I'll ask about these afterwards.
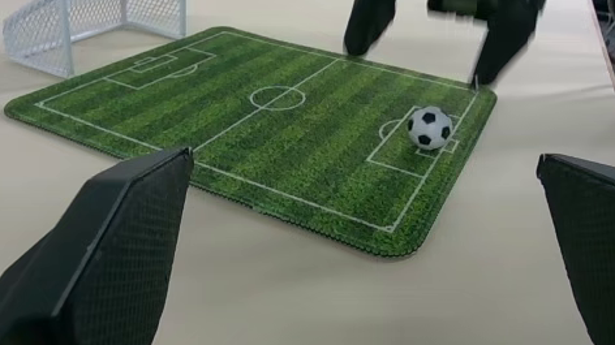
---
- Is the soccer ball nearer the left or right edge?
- Right.
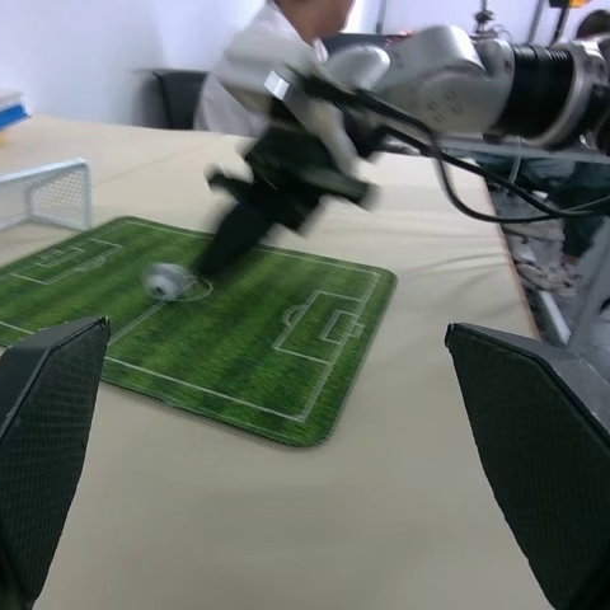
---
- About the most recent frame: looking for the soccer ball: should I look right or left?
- Left.
